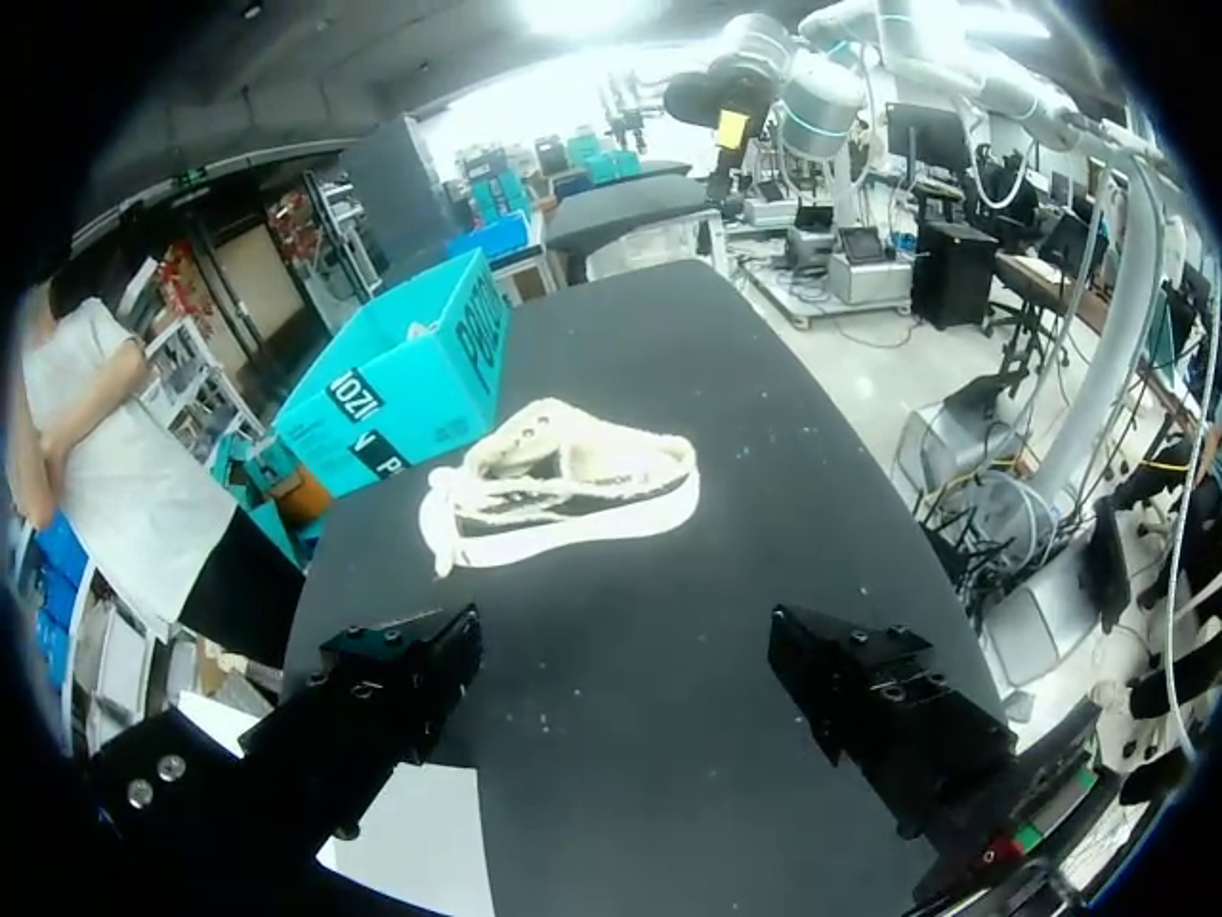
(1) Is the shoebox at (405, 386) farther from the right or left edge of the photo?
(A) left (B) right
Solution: B
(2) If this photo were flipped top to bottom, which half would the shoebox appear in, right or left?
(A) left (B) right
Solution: A
